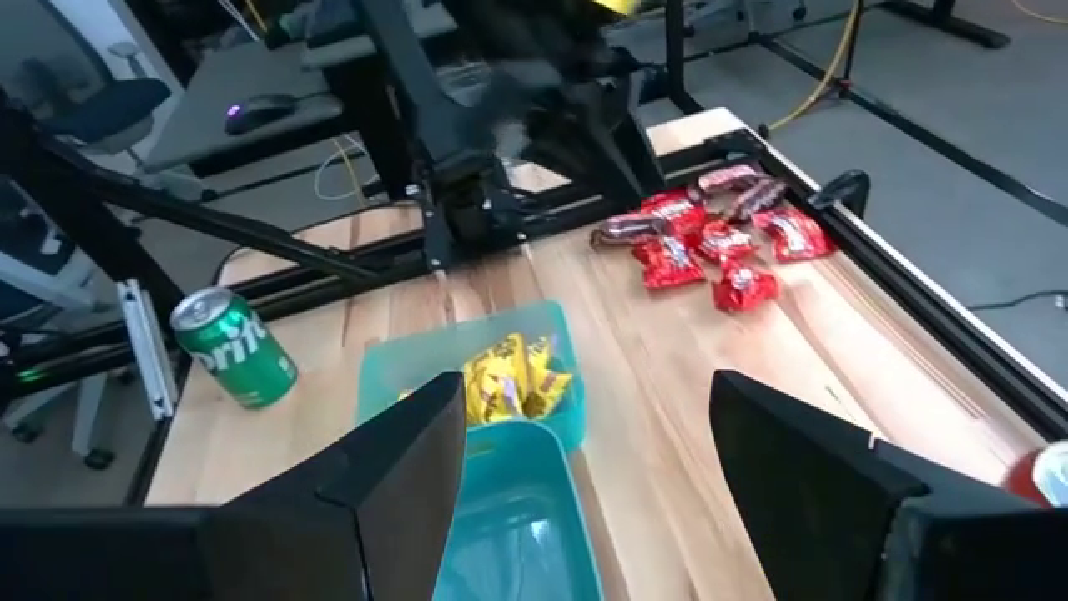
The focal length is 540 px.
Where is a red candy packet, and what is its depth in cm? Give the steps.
Pixel: (803, 242)
Edge pixels: (772, 246), (813, 221)
Size in pixels = sqrt((813 - 772)^2 + (246 - 221)^2) = 48 px
Actual size: about 5.1 cm
Depth = focal length * actual size / size in pixels = 540 * 5.1 / 48 = 57.4 cm
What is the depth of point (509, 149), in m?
0.306
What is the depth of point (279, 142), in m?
0.968
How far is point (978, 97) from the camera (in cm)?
218.3
